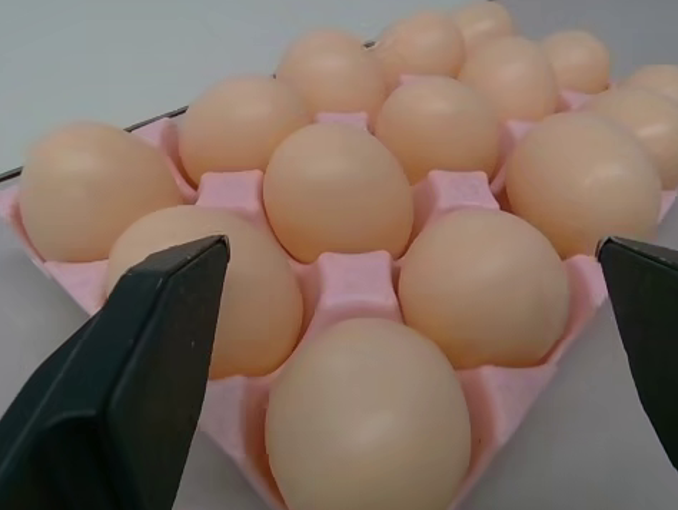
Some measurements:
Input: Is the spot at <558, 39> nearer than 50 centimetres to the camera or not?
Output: Yep.
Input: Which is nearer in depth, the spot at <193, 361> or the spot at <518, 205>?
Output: spot at <193, 361>
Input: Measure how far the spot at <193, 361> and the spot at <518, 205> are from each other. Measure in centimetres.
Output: 10.0
